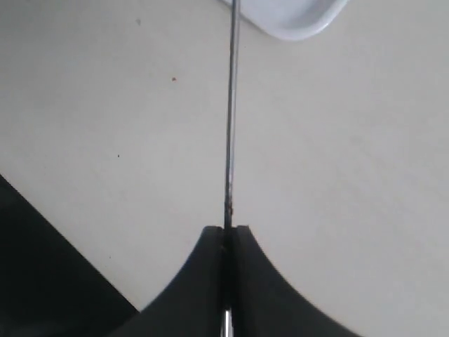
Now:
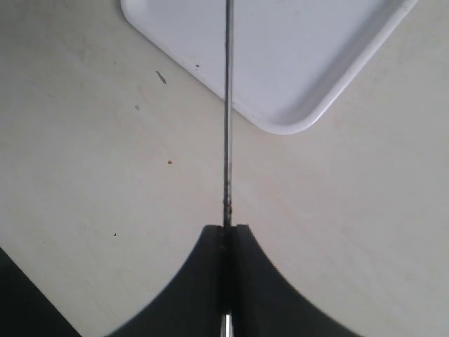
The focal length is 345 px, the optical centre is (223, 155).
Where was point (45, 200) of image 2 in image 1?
[44, 123]
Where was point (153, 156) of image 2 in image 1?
[156, 72]
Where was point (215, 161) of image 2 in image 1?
[221, 74]
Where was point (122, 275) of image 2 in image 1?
[126, 194]
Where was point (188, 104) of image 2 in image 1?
[192, 15]
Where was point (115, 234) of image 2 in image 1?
[118, 154]
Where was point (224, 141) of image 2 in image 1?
[231, 52]
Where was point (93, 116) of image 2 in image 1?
[91, 33]
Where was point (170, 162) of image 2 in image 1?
[173, 78]
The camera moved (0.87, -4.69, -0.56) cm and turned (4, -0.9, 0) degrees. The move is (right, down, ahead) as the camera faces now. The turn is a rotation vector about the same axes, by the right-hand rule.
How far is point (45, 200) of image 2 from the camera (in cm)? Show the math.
Match in image 1: (44, 123)
Lens distortion: small
Corrected for the turn = (44, 123) rotated by (-4, 0.9, 0) degrees = (52, 147)
Shift in y = 147 − 200 = -53 px
Pixels from centre = 147 − 155 = -8 px
Depth = (focal length × move down − pixels from centre × move ahead) ÷ shift = (345 × (-4.69) − (-8) × (-0.56)) ÷ (-53) = (-1618.05 − 4.48) ÷ (-53) = -1622.53 ÷ (-53) = 30.6 cm
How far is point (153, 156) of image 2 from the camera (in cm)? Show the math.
Match in image 1: (156, 72)
Lens distortion: small
Corrected for the turn = (156, 72) rotated by (-4, 0.9, 0) degrees = (163, 97)
Shift in y = 97 − 156 = -59 px
Pixels from centre = 97 − 155 = -58 px
Depth = (focal length × move down − pixels from centre × move ahead) ÷ shift = (345 × (-4.69) − (-58) × (-0.56)) ÷ (-59) = (-1618.05 − 32.48) ÷ (-59) = -1650.53 ÷ (-59) = 28.0 cm
